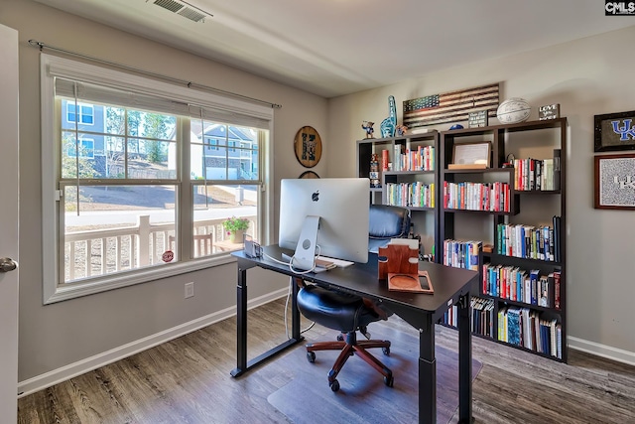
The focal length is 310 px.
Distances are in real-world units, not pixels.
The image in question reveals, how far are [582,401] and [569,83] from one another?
2229 millimetres

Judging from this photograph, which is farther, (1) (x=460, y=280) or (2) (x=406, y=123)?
(2) (x=406, y=123)

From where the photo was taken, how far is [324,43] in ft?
8.05

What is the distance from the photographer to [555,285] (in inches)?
90.0

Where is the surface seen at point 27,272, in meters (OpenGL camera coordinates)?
(-1.80, -0.38, -1.92)

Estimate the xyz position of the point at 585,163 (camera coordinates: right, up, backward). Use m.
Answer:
(2.04, 0.37, -2.35)

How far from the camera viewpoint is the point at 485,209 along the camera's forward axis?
2549 millimetres

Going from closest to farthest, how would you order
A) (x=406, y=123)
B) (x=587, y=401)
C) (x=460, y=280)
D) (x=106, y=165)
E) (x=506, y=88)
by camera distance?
1. (x=460, y=280)
2. (x=587, y=401)
3. (x=106, y=165)
4. (x=506, y=88)
5. (x=406, y=123)

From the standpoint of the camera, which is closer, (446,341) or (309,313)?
(309,313)

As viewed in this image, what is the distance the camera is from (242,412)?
5.73 ft

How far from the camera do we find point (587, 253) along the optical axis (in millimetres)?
2383

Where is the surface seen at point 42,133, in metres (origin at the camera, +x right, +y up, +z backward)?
(-1.73, 0.49, -1.94)

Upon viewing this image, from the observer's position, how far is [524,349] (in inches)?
94.6

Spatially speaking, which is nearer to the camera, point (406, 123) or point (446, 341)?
point (446, 341)

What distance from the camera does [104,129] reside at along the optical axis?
2.26 metres

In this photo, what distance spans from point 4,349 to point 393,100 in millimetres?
3377

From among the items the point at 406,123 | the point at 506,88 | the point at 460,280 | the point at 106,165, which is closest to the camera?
the point at 460,280

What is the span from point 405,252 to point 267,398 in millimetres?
1220

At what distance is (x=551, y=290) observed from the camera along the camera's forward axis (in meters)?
2.30

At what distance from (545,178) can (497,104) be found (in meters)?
0.82

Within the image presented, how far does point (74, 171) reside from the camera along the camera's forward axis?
212cm

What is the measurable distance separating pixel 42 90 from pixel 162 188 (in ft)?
3.17

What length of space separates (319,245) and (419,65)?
6.98 feet
